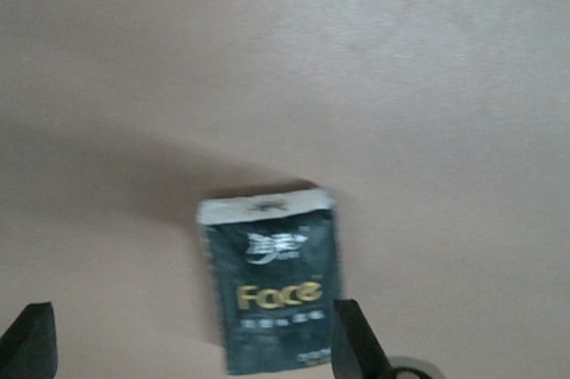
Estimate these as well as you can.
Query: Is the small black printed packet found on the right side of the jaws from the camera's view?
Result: Yes.
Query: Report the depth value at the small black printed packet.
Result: It's about 19.6 centimeters away.
